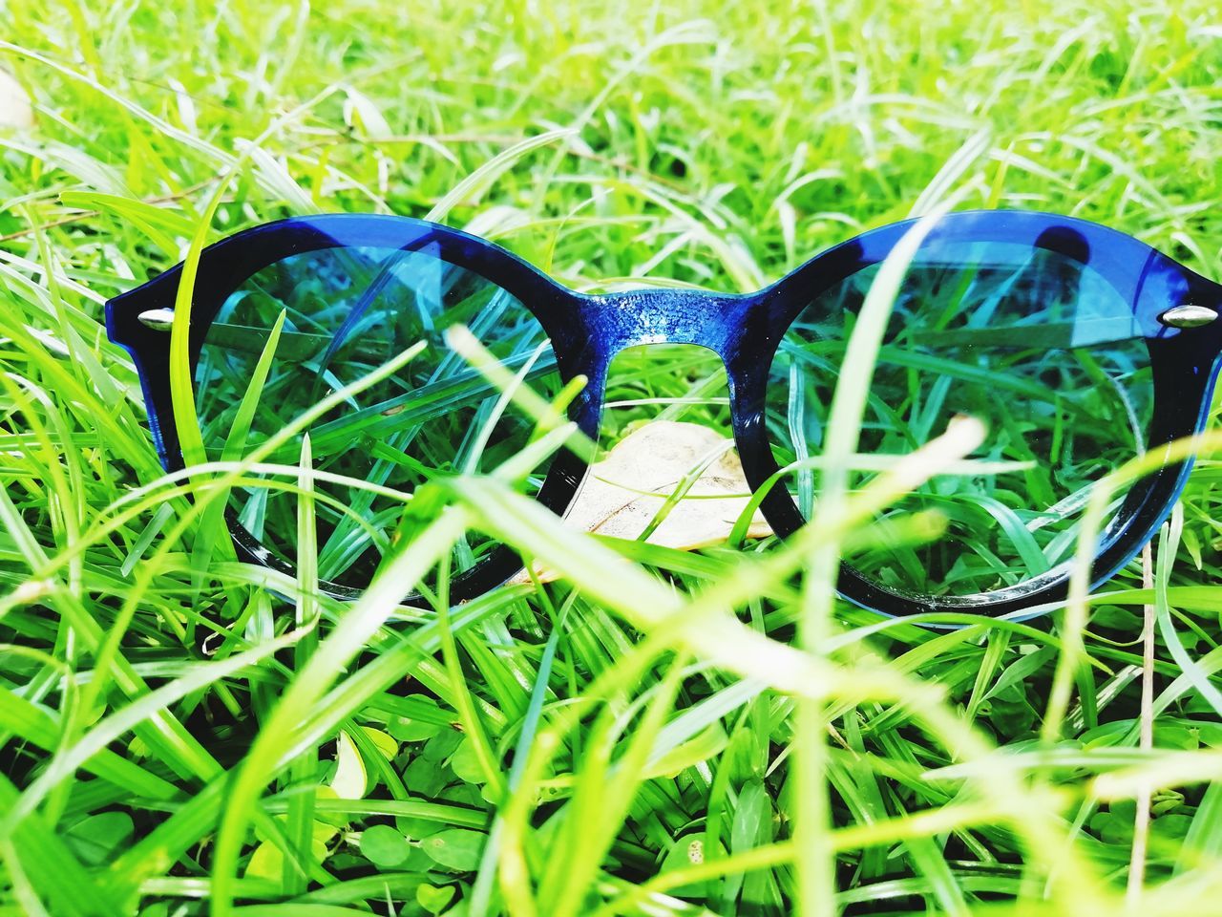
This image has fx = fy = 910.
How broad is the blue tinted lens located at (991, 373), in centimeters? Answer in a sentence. In reality, the blue tinted lens located at (991, 373) is 5.1 centimeters wide.
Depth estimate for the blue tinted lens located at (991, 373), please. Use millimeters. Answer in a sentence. Relative to the camera, the blue tinted lens located at (991, 373) sits at a depth of 126 millimeters.
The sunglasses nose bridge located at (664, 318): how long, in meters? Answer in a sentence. Measured end to end, the sunglasses nose bridge located at (664, 318) is approximately 0.020 meters.
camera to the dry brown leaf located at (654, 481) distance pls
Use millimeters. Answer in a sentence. From where the picture was taken, the dry brown leaf located at (654, 481) is about 118 millimeters away.
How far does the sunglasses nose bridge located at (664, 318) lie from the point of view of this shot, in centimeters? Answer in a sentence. The range from the camera to the sunglasses nose bridge located at (664, 318) is 11.9 centimeters.
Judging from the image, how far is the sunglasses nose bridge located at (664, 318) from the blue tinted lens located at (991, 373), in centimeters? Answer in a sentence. From the sunglasses nose bridge located at (664, 318) to the blue tinted lens located at (991, 373) it is 4.6 centimeters.
